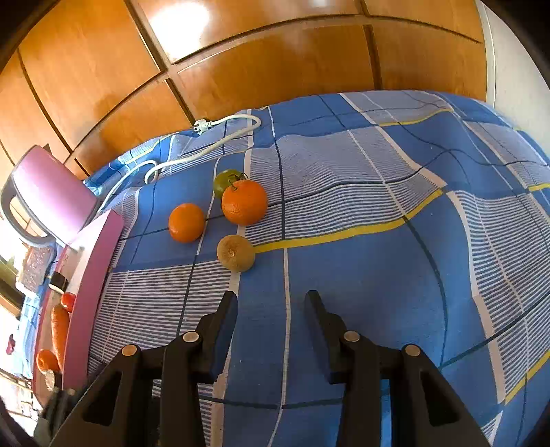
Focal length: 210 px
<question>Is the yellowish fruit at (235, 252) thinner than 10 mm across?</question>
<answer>nope</answer>
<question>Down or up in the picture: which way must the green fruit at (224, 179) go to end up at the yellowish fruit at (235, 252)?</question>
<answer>down</answer>
